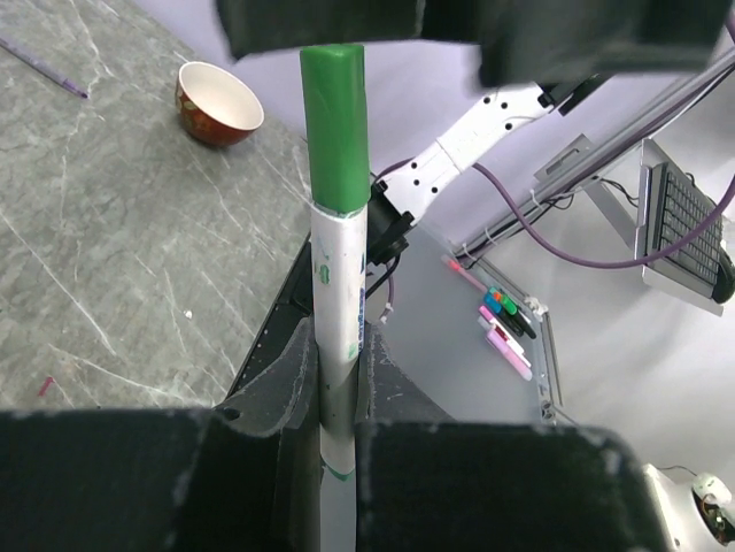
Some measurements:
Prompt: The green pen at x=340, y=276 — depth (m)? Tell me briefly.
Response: Its depth is about 0.099 metres.

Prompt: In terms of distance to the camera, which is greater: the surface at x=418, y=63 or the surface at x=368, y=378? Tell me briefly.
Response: The surface at x=418, y=63 is the more distant one.

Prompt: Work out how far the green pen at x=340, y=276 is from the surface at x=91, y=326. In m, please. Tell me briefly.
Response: approx 0.371 metres

